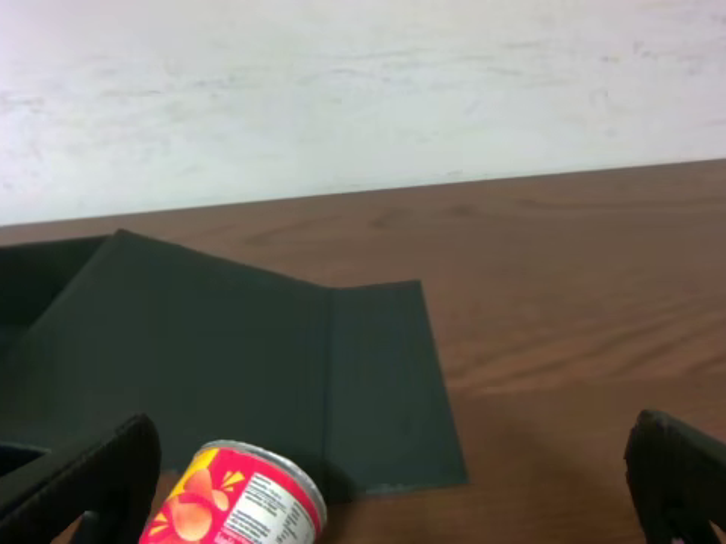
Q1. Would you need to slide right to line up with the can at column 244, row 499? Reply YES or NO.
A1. NO

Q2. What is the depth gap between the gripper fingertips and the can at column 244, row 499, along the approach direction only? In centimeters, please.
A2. about 6.5cm

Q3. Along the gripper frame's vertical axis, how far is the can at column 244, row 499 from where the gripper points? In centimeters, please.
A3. down 9.0cm

